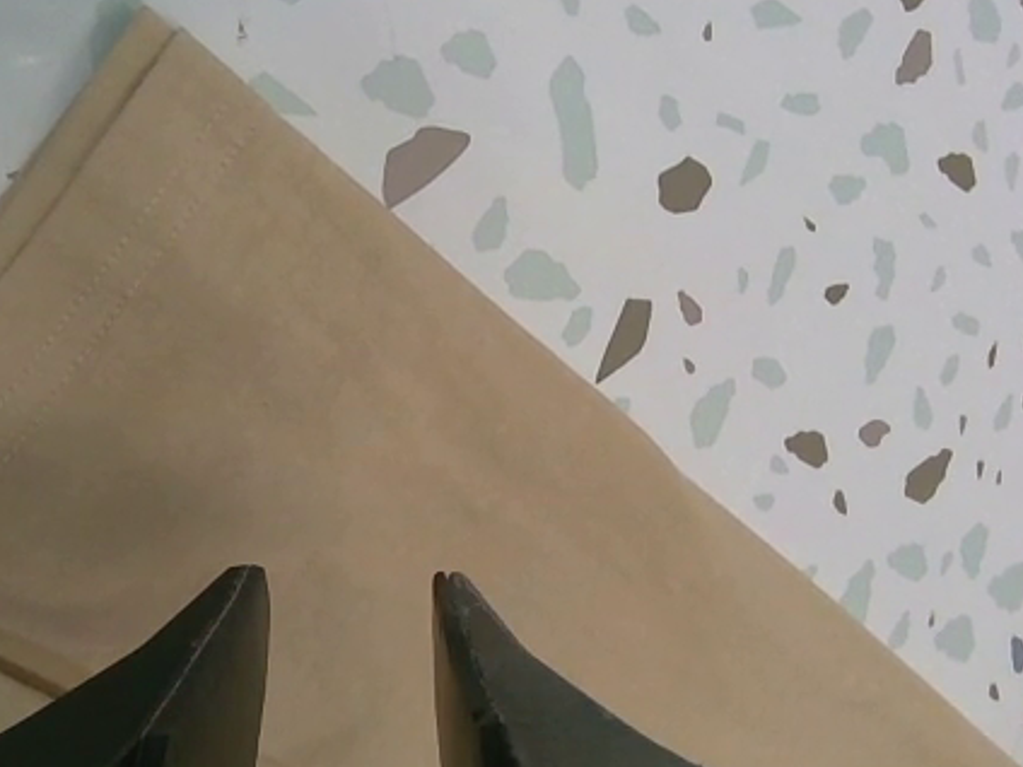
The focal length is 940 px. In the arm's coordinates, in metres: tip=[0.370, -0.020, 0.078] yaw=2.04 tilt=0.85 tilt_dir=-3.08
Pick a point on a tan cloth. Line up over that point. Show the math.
Tan cloth: at (186, 365)
Spot straight below the gripper: (232, 519)
Error right in the image ≈ -0.010 m
Error up in the image ≈ 0.034 m
Image right, in the arm's axes = (cos(yaw), sin(yaw)) = (cos(2.04), sin(2.04)) = (-0.452, 0.892)
Image up, in the arm's axes = (-sin(yaw), cos(yaw)) = (-0.892, -0.452)
Move = error right × image right + error up × image up = -0.010 × (-0.452, 0.892) + 0.034 × (-0.892, -0.452) = (-0.026, -0.024) m
New position = tip + move = (0.370, -0.020) + (-0.026, -0.024) = (0.344, -0.044) m
Length of the move = √((-0.026)² + (-0.024)²) = 0.035 m
Lined up before the move (within 0.02 m)? 0.035 ≥ 0.02, so no
